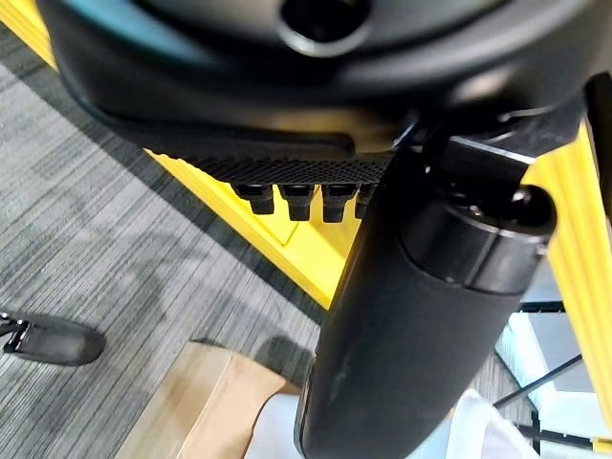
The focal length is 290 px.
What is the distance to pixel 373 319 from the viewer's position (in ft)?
0.23

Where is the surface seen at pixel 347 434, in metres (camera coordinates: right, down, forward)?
(0.009, 0.058, 0.087)

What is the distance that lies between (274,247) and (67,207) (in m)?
0.36

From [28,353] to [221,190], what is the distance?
362 millimetres

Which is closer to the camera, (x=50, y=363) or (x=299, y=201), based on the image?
(x=299, y=201)

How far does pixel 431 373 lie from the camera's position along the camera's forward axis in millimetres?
71

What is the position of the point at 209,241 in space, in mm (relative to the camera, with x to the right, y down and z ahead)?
(-242, 2, 643)

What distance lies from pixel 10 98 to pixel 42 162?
0.377 feet

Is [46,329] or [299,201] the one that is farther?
[46,329]

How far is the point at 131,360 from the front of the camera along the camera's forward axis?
1.679ft

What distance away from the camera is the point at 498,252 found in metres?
0.06

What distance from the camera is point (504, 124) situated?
0.05 metres

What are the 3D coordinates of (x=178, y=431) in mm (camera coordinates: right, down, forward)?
(-200, 272, 412)

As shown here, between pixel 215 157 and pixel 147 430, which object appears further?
pixel 147 430

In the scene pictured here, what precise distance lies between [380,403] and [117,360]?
580 mm

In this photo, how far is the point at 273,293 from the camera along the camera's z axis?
2.371ft

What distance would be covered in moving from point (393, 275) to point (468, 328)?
0.02 m

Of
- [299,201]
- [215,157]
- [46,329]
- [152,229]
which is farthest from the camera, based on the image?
[152,229]

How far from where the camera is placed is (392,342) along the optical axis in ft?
0.23

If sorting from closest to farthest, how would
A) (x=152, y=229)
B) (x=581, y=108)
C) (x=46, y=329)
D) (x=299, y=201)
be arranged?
(x=581, y=108) → (x=299, y=201) → (x=46, y=329) → (x=152, y=229)

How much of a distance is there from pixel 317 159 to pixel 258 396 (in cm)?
49.2

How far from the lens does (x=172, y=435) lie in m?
0.41

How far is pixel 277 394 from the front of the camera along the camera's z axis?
0.48 metres
